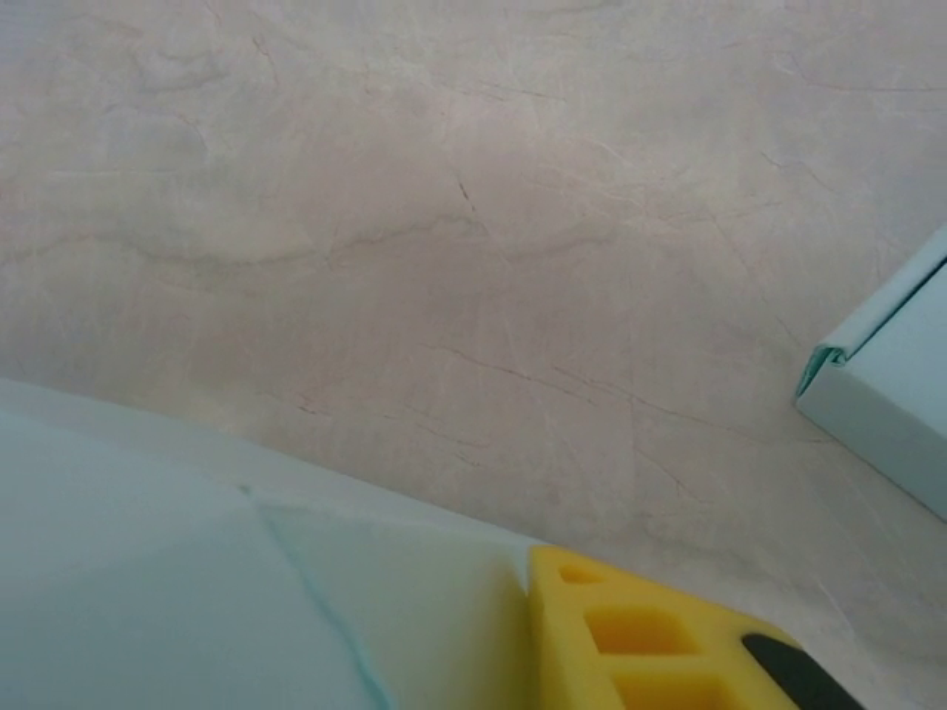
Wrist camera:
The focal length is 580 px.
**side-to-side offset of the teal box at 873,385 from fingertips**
10.0 centimetres right to line up with the teal box at 873,385.

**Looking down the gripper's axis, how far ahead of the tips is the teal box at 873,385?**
Approximately 5.9 centimetres.

